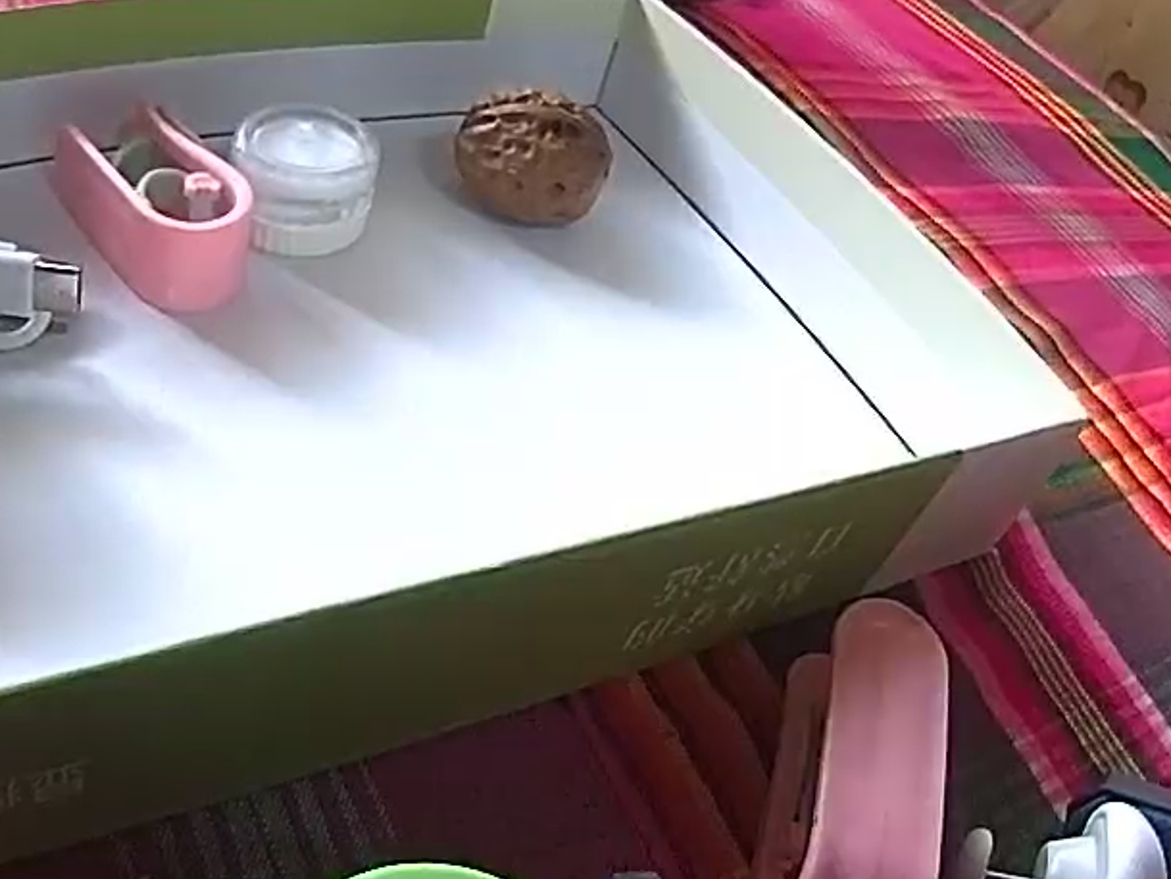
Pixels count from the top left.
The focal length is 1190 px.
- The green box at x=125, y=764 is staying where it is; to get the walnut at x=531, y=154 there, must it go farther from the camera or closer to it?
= closer
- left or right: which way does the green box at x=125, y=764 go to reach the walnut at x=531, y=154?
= right
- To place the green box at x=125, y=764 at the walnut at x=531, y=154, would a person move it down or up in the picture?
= up
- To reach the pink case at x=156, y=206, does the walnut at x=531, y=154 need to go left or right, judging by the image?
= left
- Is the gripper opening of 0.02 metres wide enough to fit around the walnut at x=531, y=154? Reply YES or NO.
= NO
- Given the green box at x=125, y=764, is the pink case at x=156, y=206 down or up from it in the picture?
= up
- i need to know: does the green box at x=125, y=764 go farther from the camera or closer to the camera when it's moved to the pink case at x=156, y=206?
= farther
